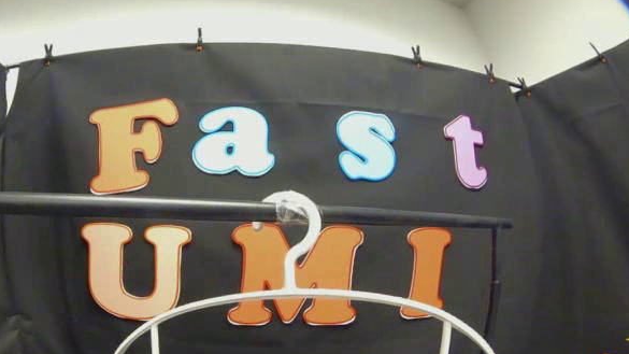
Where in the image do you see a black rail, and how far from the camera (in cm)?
(144, 204), 21.6 cm

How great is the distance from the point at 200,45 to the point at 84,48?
0.428 m

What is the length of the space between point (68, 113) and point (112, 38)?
0.358 metres

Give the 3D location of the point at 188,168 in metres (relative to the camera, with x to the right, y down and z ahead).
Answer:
(-0.352, -0.032, 0.924)

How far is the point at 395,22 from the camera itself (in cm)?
115.6

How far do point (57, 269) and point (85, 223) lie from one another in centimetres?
20.8

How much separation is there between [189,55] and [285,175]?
21.87 inches

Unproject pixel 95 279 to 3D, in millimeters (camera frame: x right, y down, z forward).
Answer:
(-608, 327, 784)

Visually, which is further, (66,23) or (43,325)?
(66,23)

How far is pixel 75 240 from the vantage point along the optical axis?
81.0 cm

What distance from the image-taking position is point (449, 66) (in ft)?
3.785

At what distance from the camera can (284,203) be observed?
0.881ft

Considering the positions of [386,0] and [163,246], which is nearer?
[163,246]

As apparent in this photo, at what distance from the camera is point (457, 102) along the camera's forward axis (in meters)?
1.144

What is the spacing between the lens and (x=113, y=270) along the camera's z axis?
0.798 m

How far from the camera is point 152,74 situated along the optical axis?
38.98 inches

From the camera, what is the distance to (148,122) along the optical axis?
36.90 inches

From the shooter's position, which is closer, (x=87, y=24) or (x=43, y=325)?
(x=43, y=325)
